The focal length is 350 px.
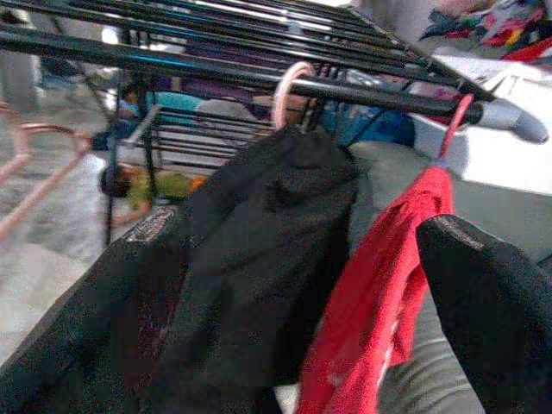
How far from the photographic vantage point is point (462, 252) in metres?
0.080

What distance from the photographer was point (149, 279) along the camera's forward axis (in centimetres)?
7.2

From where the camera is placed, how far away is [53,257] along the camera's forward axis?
3.508ft

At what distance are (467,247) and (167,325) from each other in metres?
0.074

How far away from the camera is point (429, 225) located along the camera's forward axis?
9.5cm

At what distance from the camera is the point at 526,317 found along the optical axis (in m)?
0.062

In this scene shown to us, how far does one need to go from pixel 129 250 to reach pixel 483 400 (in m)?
0.079

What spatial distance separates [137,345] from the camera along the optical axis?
7.0 centimetres

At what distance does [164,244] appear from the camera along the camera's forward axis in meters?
0.080

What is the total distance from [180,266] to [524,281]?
0.255 feet

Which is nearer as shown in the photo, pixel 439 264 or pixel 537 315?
pixel 537 315

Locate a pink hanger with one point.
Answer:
(279,103)

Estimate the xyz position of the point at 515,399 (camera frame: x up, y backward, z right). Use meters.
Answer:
(-0.038, -0.067, 0.046)

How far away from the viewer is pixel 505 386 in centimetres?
6.8

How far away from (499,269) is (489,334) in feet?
0.046

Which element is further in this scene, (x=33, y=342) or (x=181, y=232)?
(x=181, y=232)

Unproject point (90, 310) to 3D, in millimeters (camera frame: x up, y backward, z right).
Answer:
(-18, -58, -31)
